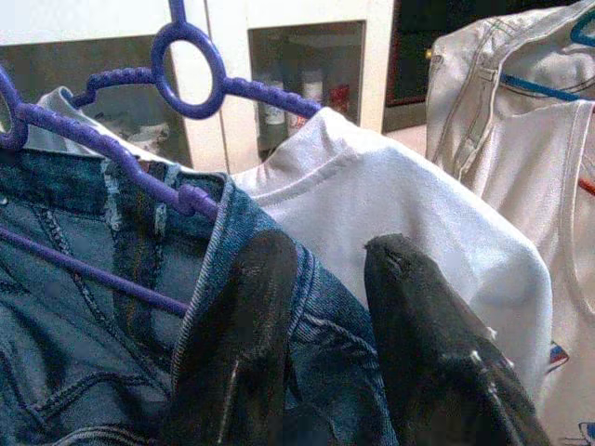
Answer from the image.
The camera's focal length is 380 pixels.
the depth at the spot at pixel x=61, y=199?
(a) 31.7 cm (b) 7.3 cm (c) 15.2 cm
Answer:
(c)
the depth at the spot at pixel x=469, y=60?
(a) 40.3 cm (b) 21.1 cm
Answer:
(a)
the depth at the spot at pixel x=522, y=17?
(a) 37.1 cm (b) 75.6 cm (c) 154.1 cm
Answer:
(a)
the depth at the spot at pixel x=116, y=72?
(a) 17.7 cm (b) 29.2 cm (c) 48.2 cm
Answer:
(a)
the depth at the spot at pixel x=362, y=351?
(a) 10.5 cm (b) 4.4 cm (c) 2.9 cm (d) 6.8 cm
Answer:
(a)
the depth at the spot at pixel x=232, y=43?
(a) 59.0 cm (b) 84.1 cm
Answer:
(a)
